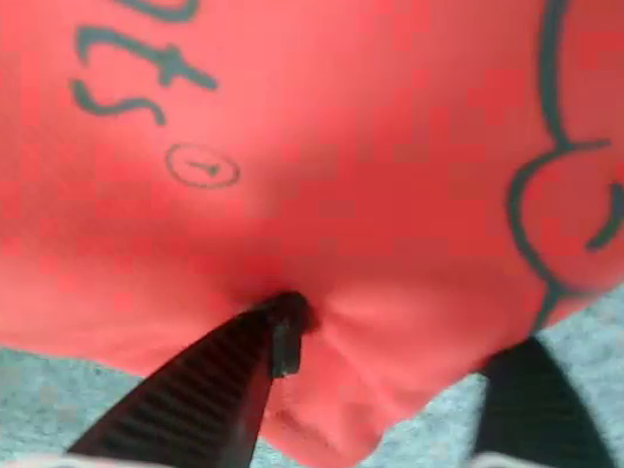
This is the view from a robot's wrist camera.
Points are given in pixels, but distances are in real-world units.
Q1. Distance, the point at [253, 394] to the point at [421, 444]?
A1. That's roughly 10.7 centimeters.

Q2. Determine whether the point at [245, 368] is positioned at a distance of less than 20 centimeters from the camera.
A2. yes

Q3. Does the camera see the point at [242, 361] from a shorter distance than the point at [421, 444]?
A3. yes

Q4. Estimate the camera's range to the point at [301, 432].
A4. Estimated at 16.9 centimeters.

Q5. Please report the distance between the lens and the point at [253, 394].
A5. 10.3 centimeters.

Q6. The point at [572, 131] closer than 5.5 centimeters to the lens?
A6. no

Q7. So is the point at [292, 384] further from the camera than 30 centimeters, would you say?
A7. no

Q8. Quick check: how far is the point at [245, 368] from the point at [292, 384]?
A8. Estimated: 5.3 centimeters.

